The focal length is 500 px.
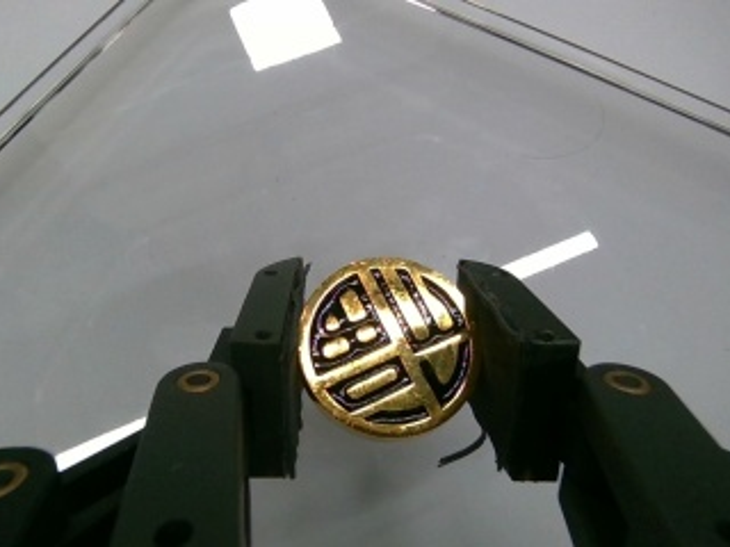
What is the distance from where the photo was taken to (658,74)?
0.191 m

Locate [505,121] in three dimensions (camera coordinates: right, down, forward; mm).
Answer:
(48, -53, 174)

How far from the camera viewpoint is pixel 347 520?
0.122m

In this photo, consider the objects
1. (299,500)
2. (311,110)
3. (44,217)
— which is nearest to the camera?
(299,500)

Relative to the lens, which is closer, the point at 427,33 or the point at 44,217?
the point at 44,217

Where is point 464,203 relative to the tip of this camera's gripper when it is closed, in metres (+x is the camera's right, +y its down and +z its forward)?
(0.028, -0.030, 0.046)

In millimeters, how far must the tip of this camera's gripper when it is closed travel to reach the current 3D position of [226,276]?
52

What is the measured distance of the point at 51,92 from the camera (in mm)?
159

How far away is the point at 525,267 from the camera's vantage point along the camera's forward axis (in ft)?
0.504

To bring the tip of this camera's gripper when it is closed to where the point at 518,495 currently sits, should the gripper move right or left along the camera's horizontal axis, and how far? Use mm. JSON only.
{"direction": "right", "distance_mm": 36}

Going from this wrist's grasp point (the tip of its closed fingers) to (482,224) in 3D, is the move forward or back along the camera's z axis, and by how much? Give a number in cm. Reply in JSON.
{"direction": "forward", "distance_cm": 4.4}

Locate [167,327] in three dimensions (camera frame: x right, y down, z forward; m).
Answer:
(-0.055, 0.015, 0.135)

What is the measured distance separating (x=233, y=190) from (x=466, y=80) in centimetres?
9.3

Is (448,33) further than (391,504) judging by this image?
Yes

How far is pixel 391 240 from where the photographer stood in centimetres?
15.2

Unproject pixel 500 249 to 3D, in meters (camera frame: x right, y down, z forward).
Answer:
(0.042, -0.007, 0.155)

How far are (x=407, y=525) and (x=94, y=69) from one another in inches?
6.86

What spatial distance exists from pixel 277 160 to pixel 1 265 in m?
0.087

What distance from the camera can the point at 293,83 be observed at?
172mm

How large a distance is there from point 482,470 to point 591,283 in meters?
0.066

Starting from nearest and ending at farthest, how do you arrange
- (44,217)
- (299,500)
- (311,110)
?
(299,500) → (44,217) → (311,110)

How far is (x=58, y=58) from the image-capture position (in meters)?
0.166

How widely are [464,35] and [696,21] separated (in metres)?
0.097

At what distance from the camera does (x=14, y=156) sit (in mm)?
150

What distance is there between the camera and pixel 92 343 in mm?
131

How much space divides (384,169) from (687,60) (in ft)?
0.429
